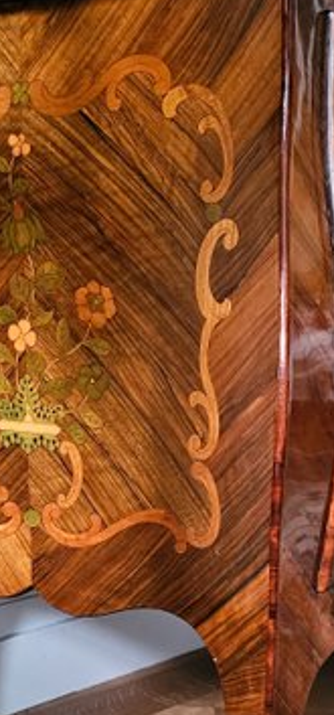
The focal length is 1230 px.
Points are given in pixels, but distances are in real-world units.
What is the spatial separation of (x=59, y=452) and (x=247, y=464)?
0.17 metres

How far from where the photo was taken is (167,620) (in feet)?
4.56

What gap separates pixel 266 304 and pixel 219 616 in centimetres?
20

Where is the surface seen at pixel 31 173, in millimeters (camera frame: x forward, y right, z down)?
(822, -89, -119)

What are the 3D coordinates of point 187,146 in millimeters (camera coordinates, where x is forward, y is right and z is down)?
(741, 11, -121)

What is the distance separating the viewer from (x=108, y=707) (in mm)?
1244

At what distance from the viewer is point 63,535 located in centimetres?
84

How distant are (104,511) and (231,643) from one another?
0.13 metres

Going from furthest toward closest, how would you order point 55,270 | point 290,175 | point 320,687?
point 320,687 → point 55,270 → point 290,175

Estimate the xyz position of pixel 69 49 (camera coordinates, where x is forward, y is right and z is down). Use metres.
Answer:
(0.79, -0.06, -0.19)

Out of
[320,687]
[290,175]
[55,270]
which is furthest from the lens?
[320,687]

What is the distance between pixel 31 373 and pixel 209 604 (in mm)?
204

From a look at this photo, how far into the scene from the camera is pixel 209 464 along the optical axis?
74 centimetres

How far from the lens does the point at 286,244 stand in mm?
691

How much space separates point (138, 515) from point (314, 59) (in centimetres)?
29

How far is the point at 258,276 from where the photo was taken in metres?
0.70

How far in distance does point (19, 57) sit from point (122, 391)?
22 cm

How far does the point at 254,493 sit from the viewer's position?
0.72 meters

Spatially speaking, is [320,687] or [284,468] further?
[320,687]

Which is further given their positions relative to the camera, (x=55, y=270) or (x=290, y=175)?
(x=55, y=270)

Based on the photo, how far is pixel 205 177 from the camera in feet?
2.40

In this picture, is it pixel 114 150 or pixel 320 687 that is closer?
pixel 114 150

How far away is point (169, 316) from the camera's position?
758 millimetres
